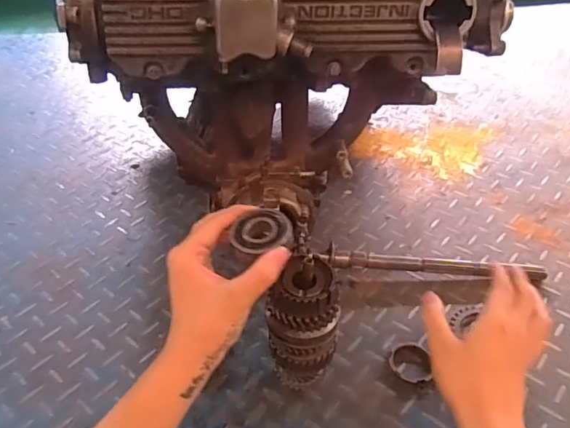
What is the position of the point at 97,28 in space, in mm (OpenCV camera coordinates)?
(-184, -182, 469)

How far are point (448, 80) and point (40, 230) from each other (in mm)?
826

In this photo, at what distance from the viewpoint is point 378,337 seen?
59.1 cm

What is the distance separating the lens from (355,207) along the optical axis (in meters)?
0.761

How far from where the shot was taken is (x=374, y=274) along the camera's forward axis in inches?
26.14

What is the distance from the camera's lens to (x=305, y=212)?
2.001ft

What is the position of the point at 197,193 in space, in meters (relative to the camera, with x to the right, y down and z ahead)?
(-0.140, -0.032, 0.776)

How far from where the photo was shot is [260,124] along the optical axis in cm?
63.0

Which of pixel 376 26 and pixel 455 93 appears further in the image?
pixel 455 93

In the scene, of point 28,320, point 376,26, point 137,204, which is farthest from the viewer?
point 137,204

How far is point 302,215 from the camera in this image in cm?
60.6

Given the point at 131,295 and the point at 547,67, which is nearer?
the point at 131,295

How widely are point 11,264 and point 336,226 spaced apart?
0.465 m

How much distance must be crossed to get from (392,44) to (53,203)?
22.31 inches

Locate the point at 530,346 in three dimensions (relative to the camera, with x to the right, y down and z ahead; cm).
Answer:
(21.3, 11.5, 44.2)

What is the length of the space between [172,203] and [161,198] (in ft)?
0.070

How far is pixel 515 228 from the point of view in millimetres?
728

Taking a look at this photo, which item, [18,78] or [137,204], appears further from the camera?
[18,78]

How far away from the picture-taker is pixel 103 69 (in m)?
0.550

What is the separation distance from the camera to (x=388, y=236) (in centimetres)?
72.1

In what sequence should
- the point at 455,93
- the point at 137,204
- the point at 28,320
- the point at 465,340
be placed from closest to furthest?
the point at 465,340
the point at 28,320
the point at 137,204
the point at 455,93

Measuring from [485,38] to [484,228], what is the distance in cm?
29.3

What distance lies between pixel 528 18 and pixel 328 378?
3.597 ft
